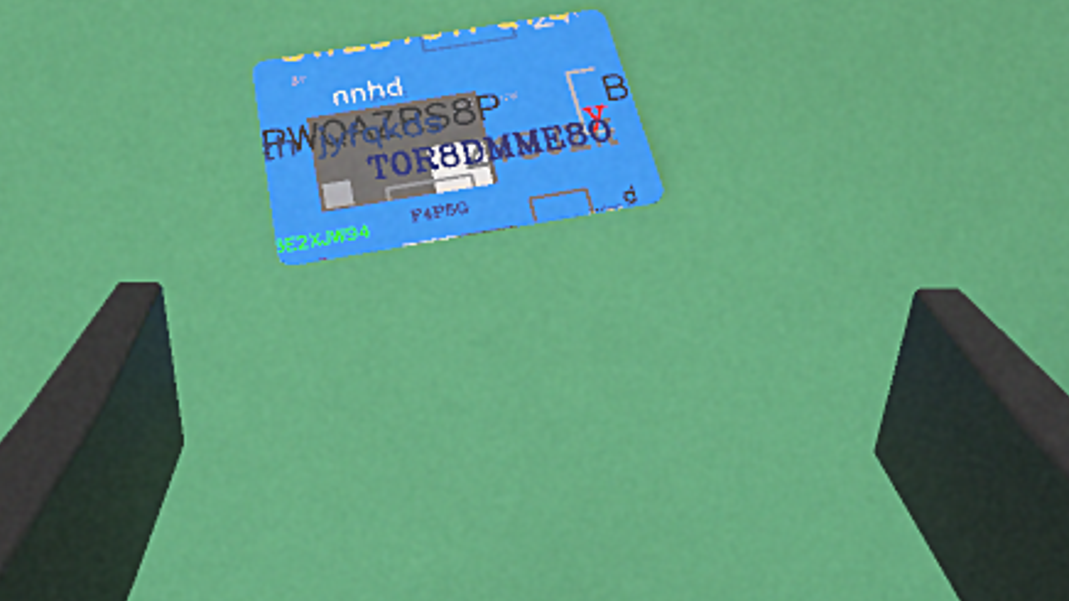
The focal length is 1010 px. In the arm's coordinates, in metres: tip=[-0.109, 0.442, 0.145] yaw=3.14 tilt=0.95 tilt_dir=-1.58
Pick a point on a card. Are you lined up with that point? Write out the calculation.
Card: pixel (449, 136)
Spot straight below the gripper: (488, 521)
Offset right in the picture ~ -0.007 m
Offset up in the picture ~ 0.086 m
Picture right, in the arm's axes = (cos(yaw), sin(yaw)) = (cos(3.14), sin(3.14)) = (-1.000, 0.002)
Picture up, in the arm's axes = (-sin(yaw), cos(yaw)) = (-0.002, -1.000)
Move = offset right * picture right + offset up * picture up = -0.007 * (-1.000, 0.002) + 0.086 * (-0.002, -1.000) = (0.007, -0.086) m
Goal = tip + move = (-0.109, 0.442) + (0.007, -0.086) = (-0.102, 0.356) m
Length of the move = sqrt(0.007**2 + (-0.086)**2) = 0.086 m
Lined up (within 0.02 m)? 0.086 >= 0.02, so no
